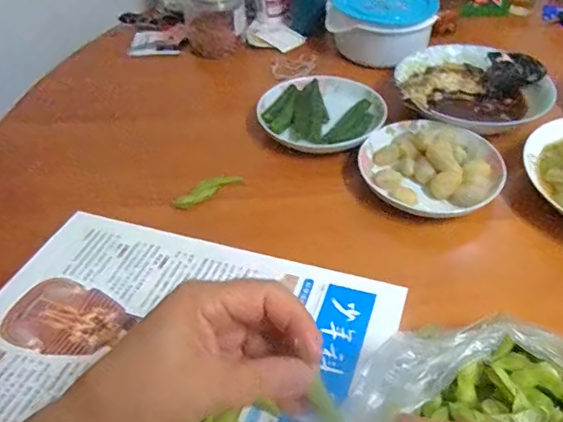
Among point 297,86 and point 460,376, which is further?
point 297,86

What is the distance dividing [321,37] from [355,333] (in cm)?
54.8

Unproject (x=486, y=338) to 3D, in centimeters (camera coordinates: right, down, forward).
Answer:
(14.3, 8.9, 32.4)

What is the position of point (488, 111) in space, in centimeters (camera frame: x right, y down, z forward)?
(27.4, -13.1, 62.4)

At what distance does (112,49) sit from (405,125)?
1.586ft

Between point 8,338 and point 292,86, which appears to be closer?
point 8,338

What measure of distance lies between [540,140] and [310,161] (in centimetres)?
26.4

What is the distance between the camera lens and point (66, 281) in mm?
459

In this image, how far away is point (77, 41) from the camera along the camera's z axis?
2.898ft

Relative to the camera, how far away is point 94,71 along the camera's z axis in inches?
30.65

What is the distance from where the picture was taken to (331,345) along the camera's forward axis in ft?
1.277

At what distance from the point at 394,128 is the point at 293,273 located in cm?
23.2

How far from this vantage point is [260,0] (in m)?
0.835

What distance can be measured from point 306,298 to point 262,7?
23.13 inches

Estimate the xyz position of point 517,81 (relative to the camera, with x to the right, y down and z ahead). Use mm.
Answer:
(309, -169, 615)

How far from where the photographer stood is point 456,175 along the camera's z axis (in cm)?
49.7

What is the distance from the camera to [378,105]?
615mm

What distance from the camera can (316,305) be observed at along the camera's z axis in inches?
16.41

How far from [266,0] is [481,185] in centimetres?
51.1

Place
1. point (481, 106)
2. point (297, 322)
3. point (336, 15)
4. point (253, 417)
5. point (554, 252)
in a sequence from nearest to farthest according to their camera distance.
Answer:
point (297, 322)
point (253, 417)
point (554, 252)
point (481, 106)
point (336, 15)

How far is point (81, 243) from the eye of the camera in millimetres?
490

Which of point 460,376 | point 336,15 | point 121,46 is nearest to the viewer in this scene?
point 460,376

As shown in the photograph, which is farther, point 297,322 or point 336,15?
point 336,15
